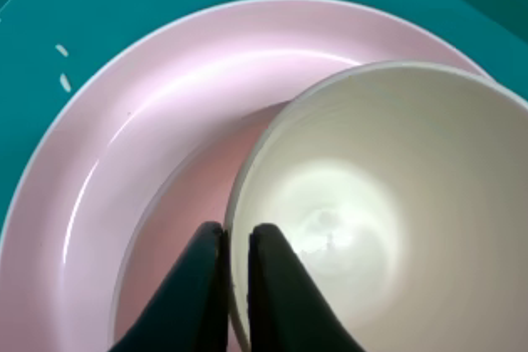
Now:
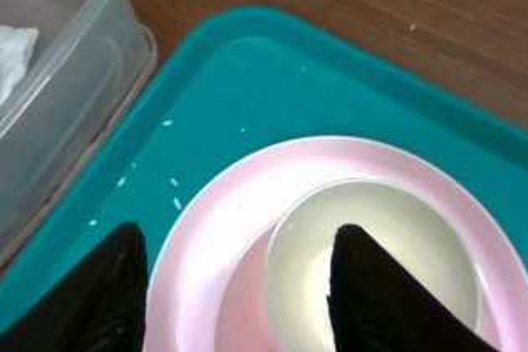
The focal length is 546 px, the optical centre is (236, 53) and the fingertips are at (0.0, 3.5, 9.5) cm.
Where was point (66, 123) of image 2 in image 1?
out of view
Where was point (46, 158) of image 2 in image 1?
out of view
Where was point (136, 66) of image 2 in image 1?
out of view
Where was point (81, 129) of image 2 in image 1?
out of view
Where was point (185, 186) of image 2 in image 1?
[79, 58]
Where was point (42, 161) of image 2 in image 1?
out of view
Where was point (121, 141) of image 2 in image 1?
out of view
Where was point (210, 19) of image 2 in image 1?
out of view
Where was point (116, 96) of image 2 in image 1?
out of view
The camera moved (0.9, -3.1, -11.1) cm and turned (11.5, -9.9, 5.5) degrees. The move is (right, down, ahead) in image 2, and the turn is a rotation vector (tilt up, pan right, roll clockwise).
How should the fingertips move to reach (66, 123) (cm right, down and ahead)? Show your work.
In image 1: out of view, so can't triangulate
Depth ≈ 30.7 cm
Right of the camera = (x - centre x) × depth / focal length = (66 - 236) × 30.7 / 546 = -9.6 cm
Down from the camera = (y - centre y) × depth / focal length = (123 - 53) × 30.7 / 546 = 3.9 cm
From the fingertips = (right, down, depth) - fingertips = (-9.6, 3.9, 30.7) - (0.0, 3.5, 9.5) = (-9.6, 0.4, 21.2) cm
Between the fingers? no
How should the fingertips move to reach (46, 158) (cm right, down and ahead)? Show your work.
In image 1: out of view, so can't triangulate
Depth ≈ 30.6 cm
Right of the camera = (x - centre x) × depth / focal length = (46 - 236) × 30.6 / 546 = -10.6 cm
Down from the camera = (y - centre y) × depth / focal length = (158 - 53) × 30.6 / 546 = 5.9 cm
From the fingertips = (right, down, depth) - fingertips = (-10.6, 5.9, 30.6) - (0.0, 3.5, 9.5) = (-10.6, 2.4, 21.1) cm
Between the fingers? no
